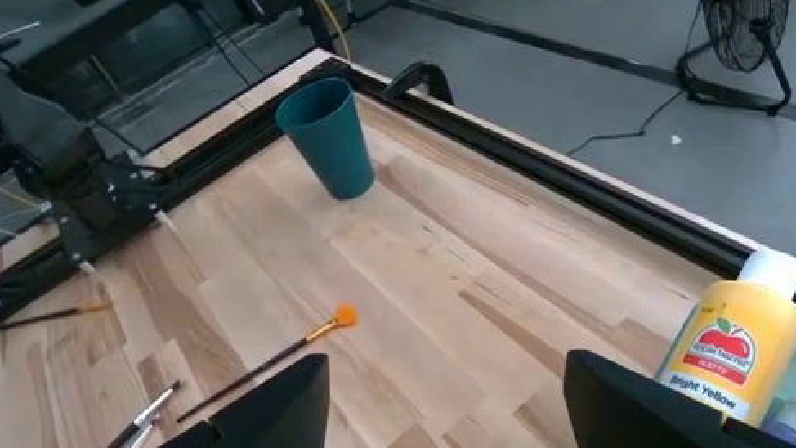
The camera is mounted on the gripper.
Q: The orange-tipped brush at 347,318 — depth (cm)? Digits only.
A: 47.1
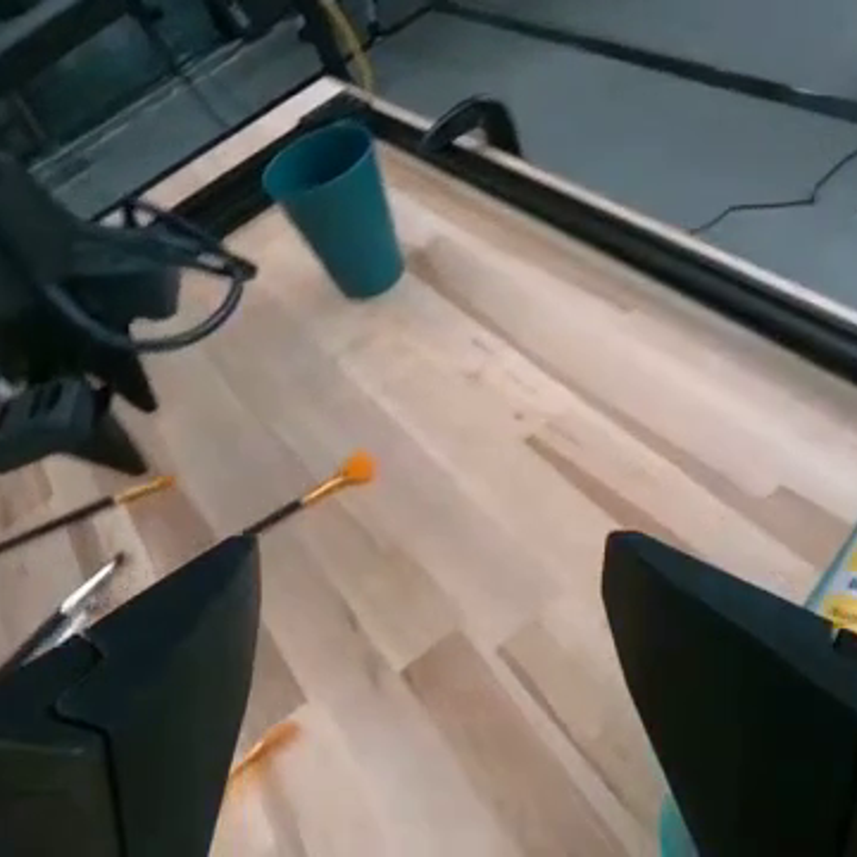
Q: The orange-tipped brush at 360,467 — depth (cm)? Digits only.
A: 47.7
